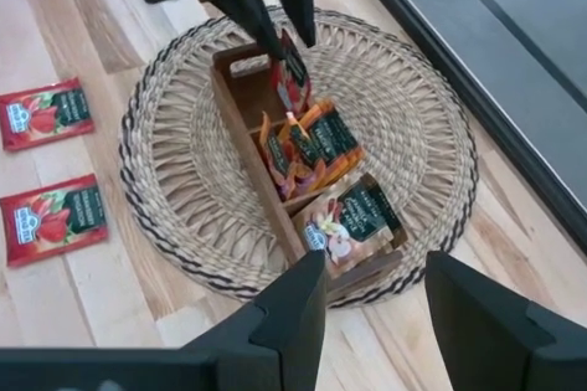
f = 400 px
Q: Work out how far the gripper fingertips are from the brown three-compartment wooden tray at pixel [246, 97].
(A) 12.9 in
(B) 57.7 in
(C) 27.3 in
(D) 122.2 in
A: A
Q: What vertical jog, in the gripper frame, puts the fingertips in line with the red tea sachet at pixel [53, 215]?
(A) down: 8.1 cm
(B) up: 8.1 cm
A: A
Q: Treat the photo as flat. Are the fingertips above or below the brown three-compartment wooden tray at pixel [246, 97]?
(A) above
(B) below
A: B
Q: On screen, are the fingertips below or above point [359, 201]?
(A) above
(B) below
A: B
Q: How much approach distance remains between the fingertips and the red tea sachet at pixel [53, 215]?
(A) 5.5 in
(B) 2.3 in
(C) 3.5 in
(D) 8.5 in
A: D
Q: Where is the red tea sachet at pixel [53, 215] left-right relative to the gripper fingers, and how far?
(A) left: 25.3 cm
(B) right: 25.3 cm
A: A
